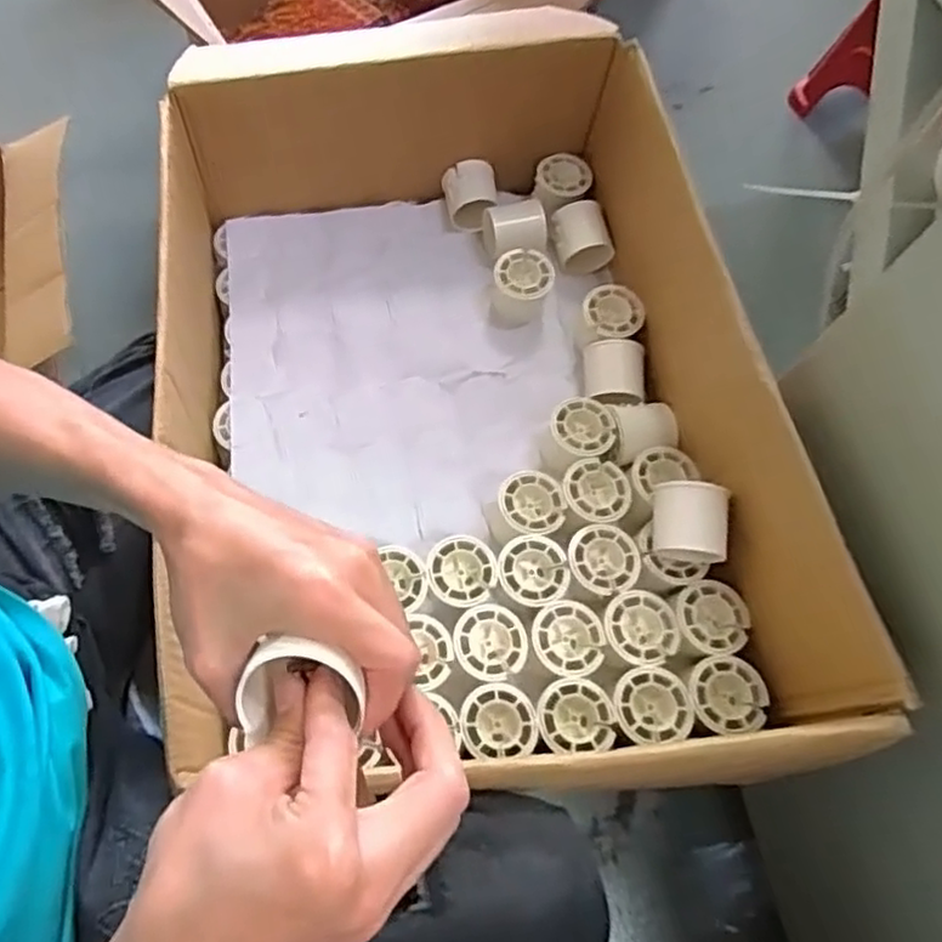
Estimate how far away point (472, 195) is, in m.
0.772
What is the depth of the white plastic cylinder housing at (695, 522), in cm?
58.2
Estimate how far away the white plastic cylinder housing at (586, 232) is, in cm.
76.7
